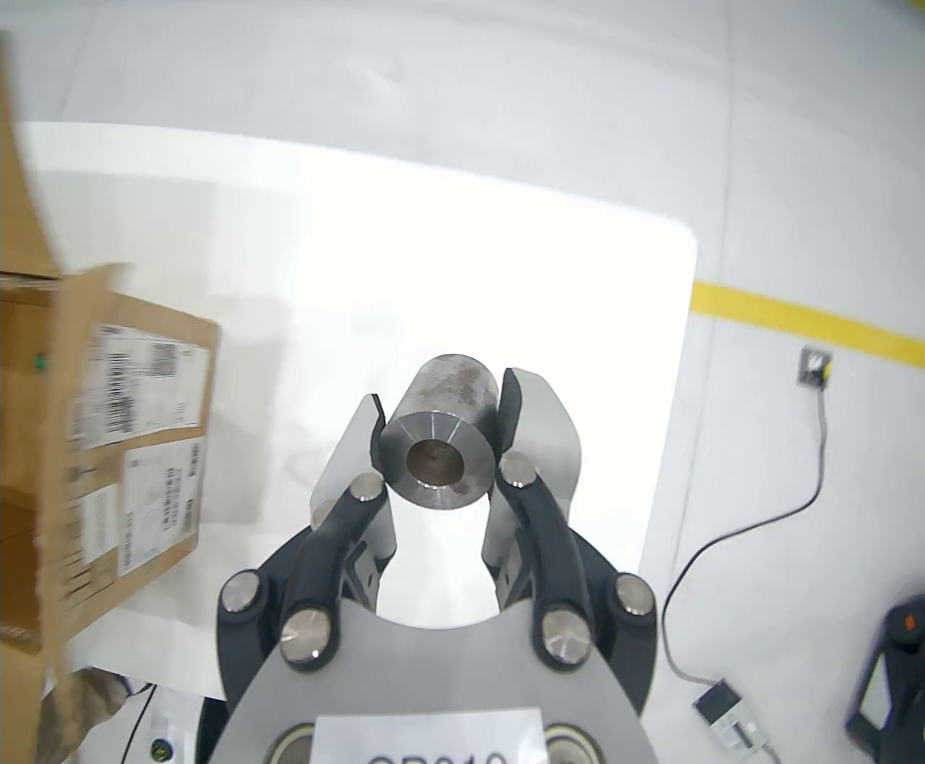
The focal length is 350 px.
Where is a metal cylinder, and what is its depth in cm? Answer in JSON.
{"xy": [441, 430], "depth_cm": 10.1}
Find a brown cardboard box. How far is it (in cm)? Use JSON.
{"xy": [107, 375], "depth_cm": 22.8}
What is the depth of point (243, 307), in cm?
34.6
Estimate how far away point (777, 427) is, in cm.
102.0
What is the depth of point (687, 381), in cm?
100.3
